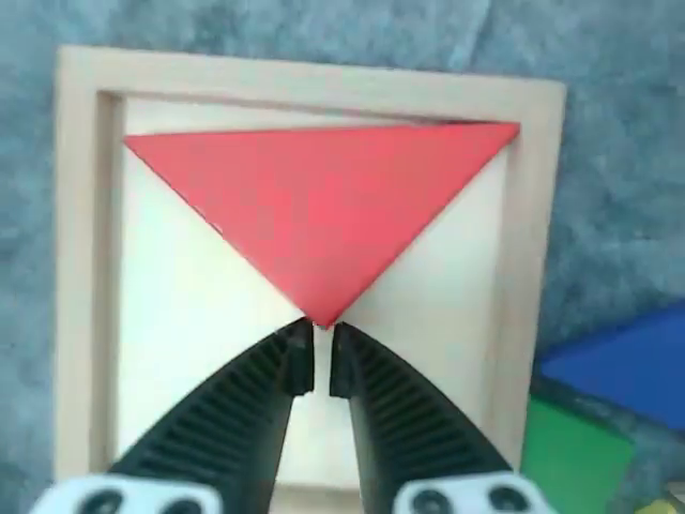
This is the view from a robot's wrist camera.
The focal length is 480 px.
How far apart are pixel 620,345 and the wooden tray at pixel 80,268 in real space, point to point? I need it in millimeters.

approx. 142 millimetres

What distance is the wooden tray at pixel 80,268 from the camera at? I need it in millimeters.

approx. 127 millimetres

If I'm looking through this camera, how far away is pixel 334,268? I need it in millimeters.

approx. 126 millimetres

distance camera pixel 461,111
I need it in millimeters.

approx. 121 millimetres

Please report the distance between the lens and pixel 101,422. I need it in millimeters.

approx. 137 millimetres

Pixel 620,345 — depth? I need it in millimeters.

approx. 127 millimetres

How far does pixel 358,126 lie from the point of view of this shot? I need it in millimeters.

approx. 126 millimetres

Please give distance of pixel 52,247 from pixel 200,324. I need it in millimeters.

approx. 46 millimetres

